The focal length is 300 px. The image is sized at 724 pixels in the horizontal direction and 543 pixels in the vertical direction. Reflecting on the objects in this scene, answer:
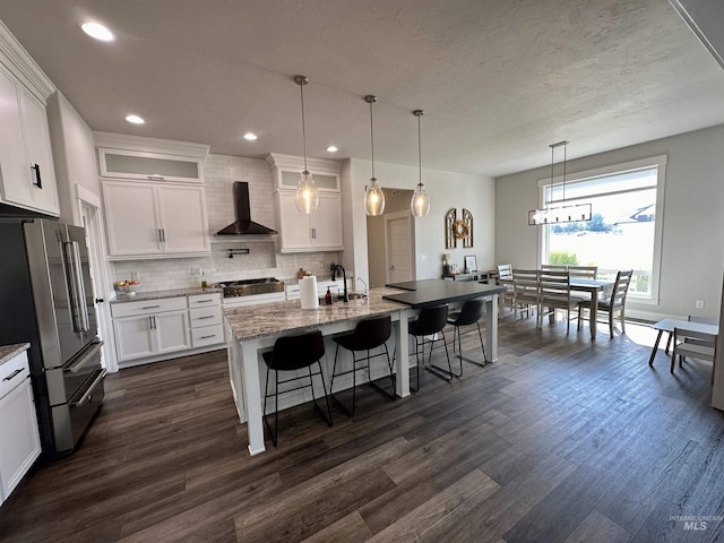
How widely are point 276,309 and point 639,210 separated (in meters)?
6.00

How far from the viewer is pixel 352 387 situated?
2973 mm

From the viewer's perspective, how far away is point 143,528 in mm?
1574

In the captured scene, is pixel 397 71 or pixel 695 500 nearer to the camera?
pixel 695 500

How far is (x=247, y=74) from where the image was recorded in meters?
2.46

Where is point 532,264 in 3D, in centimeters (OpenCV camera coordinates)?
(364, -16, 640)

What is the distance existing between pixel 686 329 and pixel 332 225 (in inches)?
178

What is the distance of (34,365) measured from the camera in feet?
6.62

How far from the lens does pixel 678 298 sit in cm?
460

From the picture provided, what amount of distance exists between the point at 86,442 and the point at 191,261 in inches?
104

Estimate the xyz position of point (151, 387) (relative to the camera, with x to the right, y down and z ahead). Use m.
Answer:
(-2.22, 1.22, 3.15)

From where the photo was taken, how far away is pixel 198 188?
4.18 metres

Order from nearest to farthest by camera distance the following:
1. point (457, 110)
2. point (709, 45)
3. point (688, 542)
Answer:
1. point (688, 542)
2. point (709, 45)
3. point (457, 110)

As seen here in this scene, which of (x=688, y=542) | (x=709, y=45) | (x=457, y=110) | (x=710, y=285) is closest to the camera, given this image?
(x=688, y=542)

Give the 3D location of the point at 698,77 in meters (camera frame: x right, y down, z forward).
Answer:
(3.12, -1.80, 2.77)

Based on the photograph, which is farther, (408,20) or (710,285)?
(710,285)

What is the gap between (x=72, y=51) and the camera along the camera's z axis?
2.12 meters

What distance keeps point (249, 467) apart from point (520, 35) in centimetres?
352

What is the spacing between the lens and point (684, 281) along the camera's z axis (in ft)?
14.8

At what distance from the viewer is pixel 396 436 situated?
225 cm

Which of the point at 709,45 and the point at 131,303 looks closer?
the point at 709,45

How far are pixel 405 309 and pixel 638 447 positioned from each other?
184 cm

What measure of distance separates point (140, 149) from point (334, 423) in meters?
4.03
